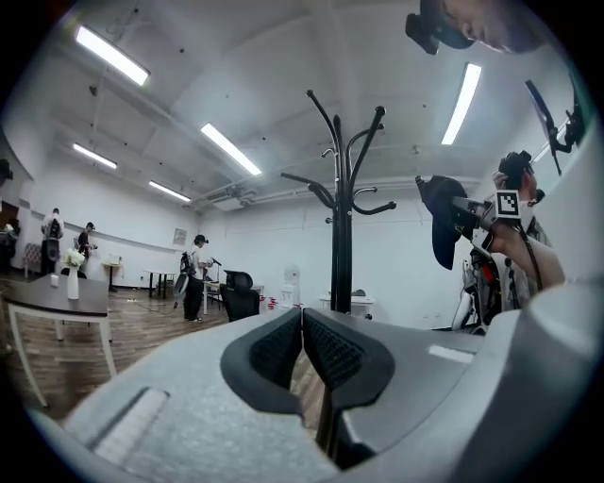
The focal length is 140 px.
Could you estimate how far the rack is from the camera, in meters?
roughly 0.35 meters
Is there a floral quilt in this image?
no
